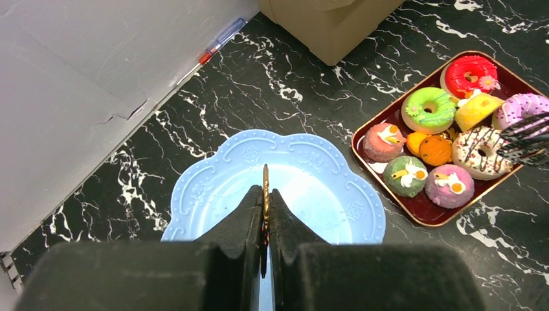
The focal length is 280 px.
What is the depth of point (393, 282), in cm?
3.1
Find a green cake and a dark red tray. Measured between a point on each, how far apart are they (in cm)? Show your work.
Green cake: pixel (404, 173), depth ~ 36.1 cm
Dark red tray: pixel (429, 215), depth ~ 37.2 cm
Offset in the image plane ~ 6.9 cm
Depth offset = 37.2 - 36.1 = 1.1 cm
Distance = sqrt(offset in the image plane**2 + depth offset**2) = sqrt(6.9**2 + 1.1**2) = 7.0 cm
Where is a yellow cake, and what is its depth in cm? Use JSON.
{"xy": [479, 103], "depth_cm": 35.1}
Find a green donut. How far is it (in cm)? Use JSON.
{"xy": [429, 98], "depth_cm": 39.0}
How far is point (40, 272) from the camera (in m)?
0.031
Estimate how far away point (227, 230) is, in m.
0.087
